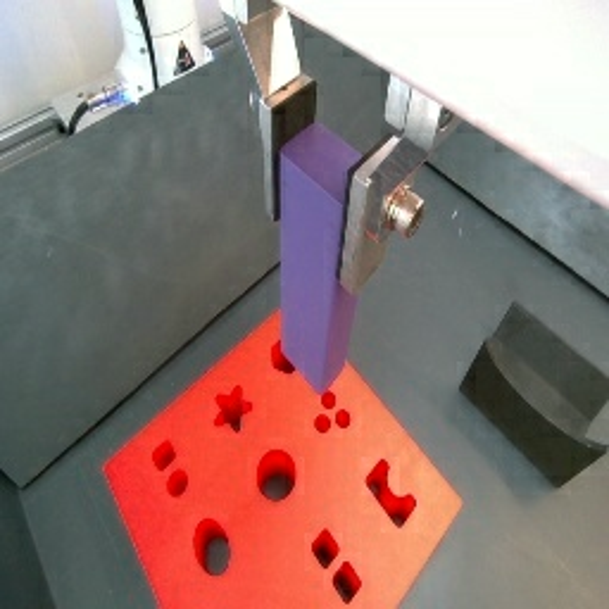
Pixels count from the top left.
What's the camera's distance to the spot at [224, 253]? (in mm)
465 millimeters
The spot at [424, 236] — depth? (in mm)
544 millimeters
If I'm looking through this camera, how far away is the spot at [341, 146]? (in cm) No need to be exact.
14 centimeters
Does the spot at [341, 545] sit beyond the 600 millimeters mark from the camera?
no
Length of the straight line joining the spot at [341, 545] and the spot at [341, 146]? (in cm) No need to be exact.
25 centimeters
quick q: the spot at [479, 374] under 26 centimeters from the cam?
no
